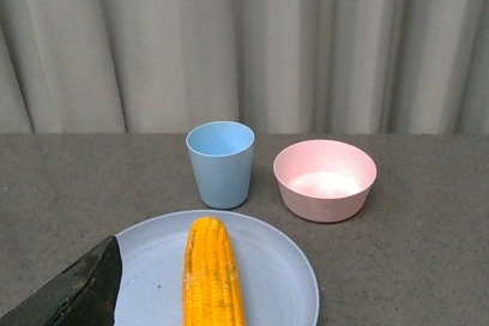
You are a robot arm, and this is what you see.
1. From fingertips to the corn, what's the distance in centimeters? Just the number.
30.9
